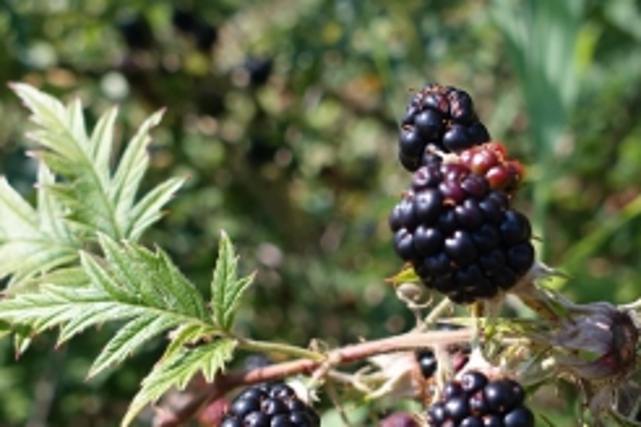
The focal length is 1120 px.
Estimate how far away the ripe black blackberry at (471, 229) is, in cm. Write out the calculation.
Opposite edges: (413, 175), (519, 282)
Actual size ≈ 2.2 cm
Apparent size = √((519 - 413)² + (282 - 175)²) = 151 px
Distance = focal length × actual size / apparent size = 1120 × 2.2 / 151 = 16.3 cm
